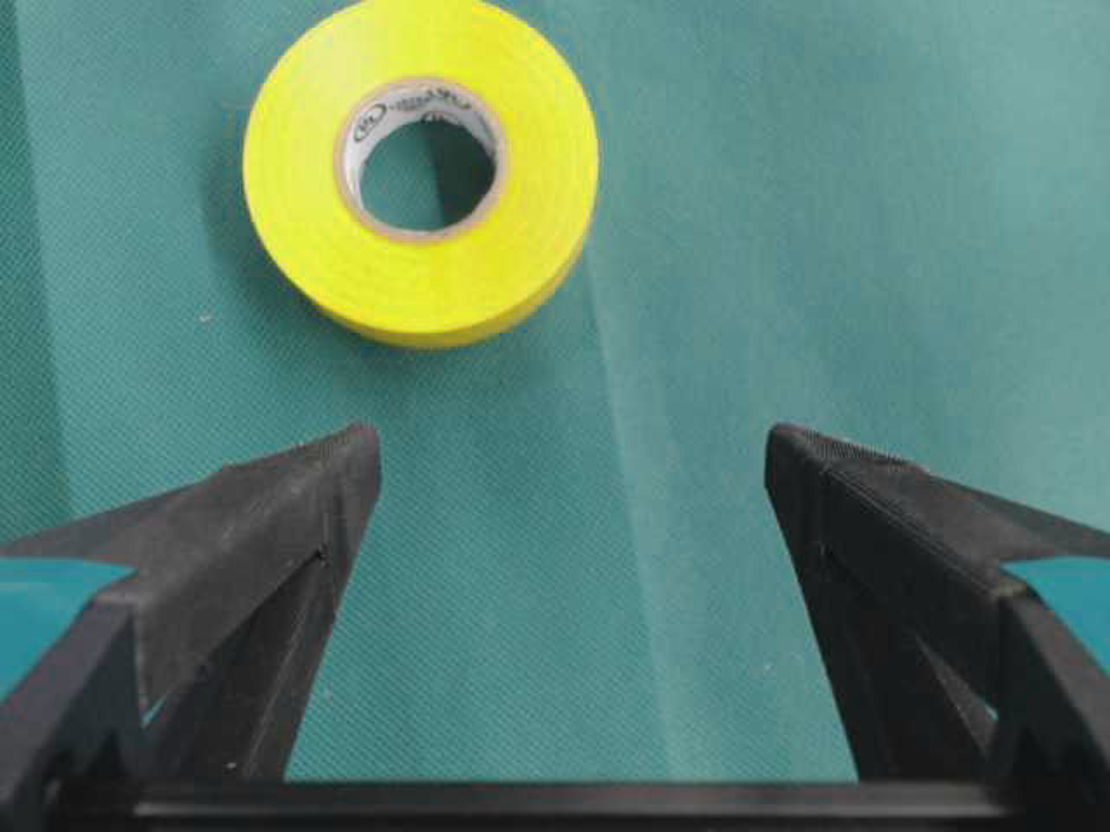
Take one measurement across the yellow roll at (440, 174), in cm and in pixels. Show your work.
True size ~ 7.4 cm
Endpoints: (243, 174), (597, 174)
Apparent size = 597 - 243 = 354 px
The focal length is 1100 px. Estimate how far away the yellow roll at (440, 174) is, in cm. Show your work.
Depth = focal length * true size / apparent size = 1100 * 7.4 / 354 = 23.0 cm
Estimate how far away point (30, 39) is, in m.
0.254
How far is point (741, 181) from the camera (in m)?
0.249
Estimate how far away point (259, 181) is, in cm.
22.9
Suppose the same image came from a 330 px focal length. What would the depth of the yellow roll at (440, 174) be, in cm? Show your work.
Depth = focal length * true size / apparent size = 330 * 7.4 / 354 = 6.9 cm
